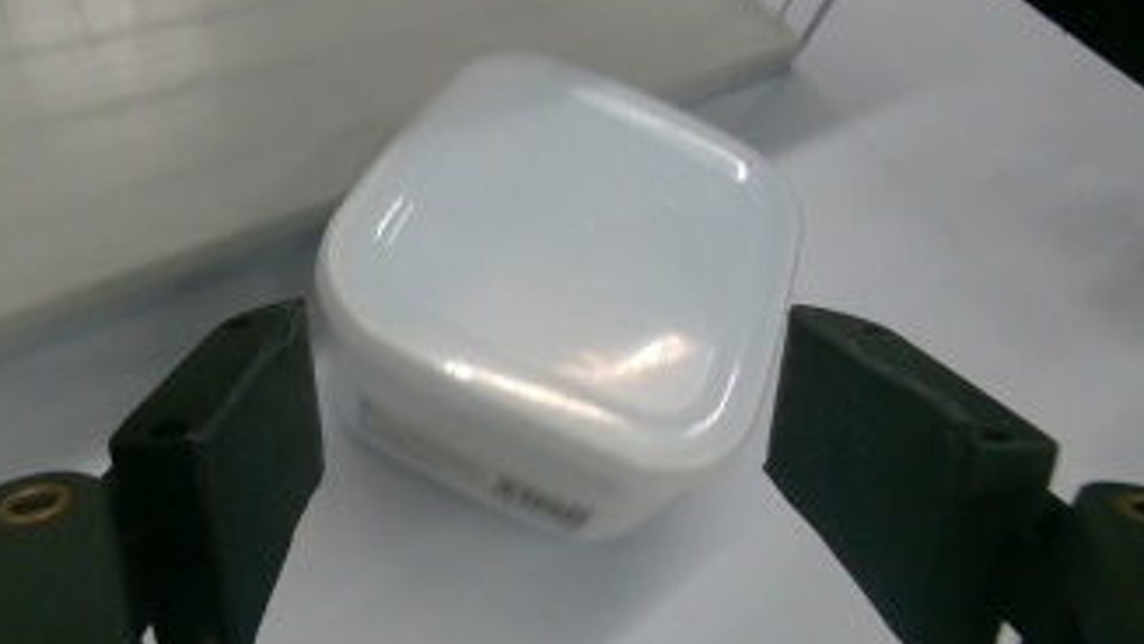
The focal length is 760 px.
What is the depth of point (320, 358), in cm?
23.4
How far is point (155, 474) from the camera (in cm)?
7.4
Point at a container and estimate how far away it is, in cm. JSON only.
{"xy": [554, 260], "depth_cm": 18.9}
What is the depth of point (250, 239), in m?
0.236
